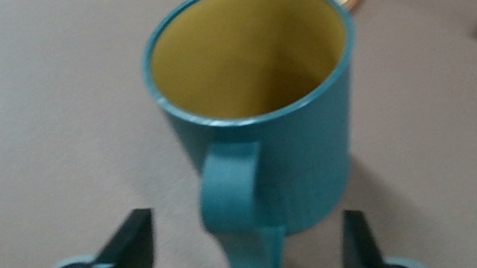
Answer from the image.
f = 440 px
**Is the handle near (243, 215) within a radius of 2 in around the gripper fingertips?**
Yes.

